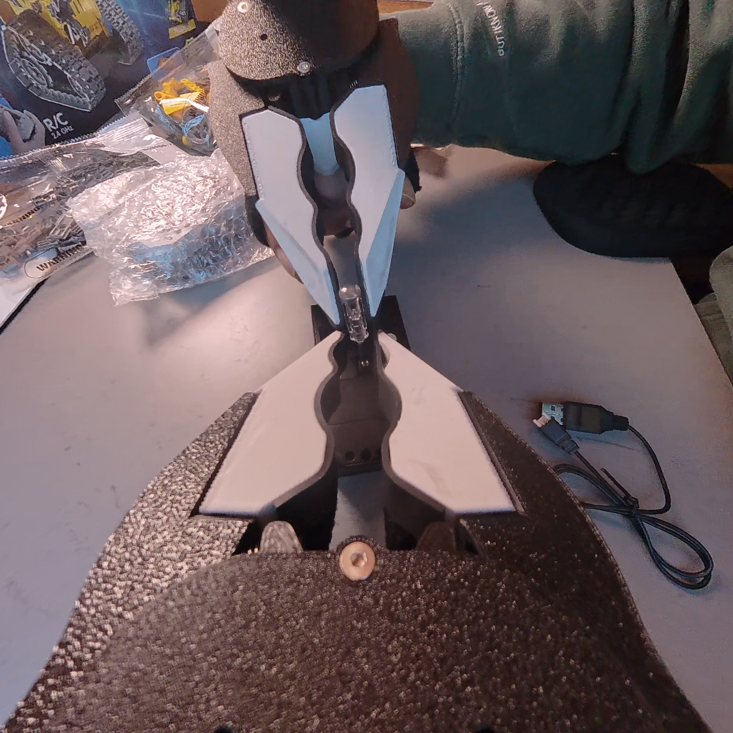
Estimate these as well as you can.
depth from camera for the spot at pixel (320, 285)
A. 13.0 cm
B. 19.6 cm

A. 13.0 cm

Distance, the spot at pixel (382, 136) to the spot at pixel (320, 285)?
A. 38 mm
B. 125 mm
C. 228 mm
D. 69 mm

D. 69 mm

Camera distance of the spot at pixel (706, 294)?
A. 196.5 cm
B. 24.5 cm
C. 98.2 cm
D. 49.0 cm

B. 24.5 cm

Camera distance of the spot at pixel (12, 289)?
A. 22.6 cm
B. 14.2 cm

A. 22.6 cm

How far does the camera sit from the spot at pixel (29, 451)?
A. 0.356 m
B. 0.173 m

B. 0.173 m

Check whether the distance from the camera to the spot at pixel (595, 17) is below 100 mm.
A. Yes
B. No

B. No

